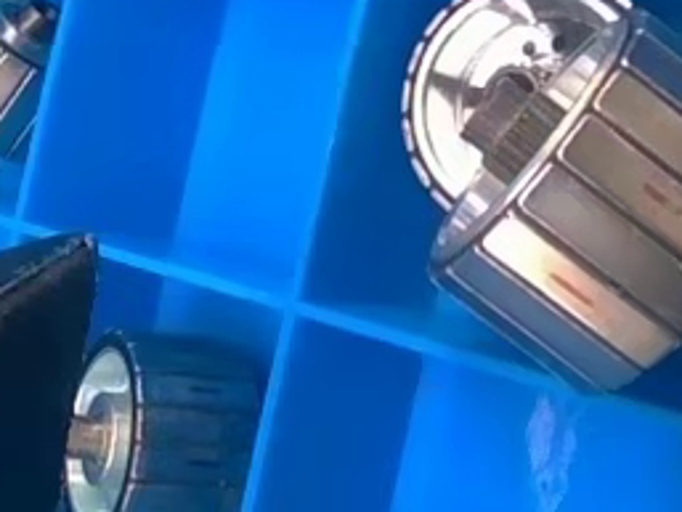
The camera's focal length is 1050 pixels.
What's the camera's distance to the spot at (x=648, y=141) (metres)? ~0.096 metres
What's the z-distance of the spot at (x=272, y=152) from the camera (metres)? ~0.177 metres
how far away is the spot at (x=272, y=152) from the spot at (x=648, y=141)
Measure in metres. ~0.090 metres
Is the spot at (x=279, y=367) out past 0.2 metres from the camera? nope
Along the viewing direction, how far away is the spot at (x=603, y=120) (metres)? ~0.096 metres
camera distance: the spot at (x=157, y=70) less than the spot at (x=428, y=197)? nope
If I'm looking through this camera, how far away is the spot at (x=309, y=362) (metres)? ~0.138 metres
